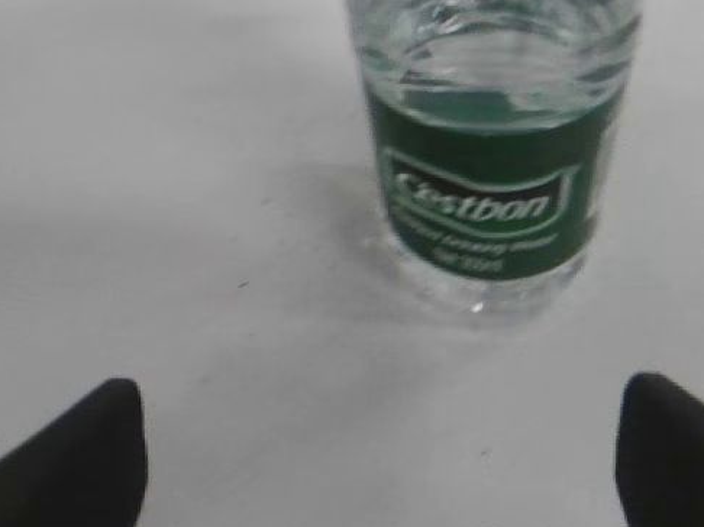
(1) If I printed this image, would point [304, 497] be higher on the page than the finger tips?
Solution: no
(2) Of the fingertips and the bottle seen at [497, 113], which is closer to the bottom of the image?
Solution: the fingertips
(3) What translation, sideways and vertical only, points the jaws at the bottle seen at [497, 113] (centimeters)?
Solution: right by 2.8 cm, then up by 3.9 cm
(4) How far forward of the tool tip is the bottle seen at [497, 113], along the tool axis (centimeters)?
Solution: approximately 6.7 cm
